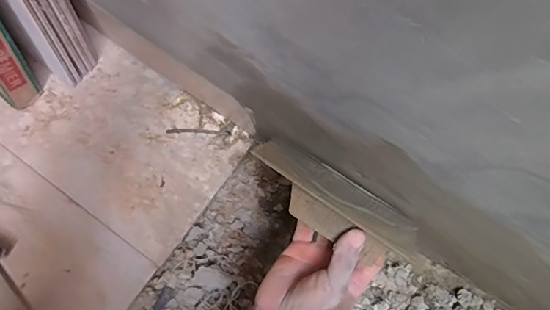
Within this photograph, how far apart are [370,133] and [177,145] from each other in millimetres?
312

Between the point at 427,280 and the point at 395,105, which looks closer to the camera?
the point at 395,105

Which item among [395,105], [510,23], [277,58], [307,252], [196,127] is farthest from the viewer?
[196,127]

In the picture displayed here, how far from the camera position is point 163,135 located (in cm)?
55.9

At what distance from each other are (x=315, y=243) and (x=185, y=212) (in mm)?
198

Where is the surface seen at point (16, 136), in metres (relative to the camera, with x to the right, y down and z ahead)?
(-0.343, -0.025, 0.556)

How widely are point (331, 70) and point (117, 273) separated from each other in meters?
0.389

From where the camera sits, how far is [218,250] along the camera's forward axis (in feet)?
1.756

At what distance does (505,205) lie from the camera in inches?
11.06

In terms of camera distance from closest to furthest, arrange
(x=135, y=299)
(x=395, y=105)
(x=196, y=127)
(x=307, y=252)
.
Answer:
(x=395, y=105)
(x=307, y=252)
(x=135, y=299)
(x=196, y=127)

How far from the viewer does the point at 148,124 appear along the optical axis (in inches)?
22.22

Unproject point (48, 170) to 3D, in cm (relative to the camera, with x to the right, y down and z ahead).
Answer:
(-29.4, 2.0, 54.4)

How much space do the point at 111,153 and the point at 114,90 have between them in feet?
0.290

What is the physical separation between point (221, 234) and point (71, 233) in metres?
0.188

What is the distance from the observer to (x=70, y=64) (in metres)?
0.544

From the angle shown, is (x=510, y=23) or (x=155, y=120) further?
(x=155, y=120)

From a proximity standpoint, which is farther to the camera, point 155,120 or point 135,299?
point 155,120

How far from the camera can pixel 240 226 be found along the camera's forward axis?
55.7cm

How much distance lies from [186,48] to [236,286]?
28.3cm

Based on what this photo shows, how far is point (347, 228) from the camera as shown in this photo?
37.9cm

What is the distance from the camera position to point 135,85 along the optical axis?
0.575 m

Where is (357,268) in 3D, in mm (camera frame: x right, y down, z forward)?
(79, 108, 401)

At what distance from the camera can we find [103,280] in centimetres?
51.5
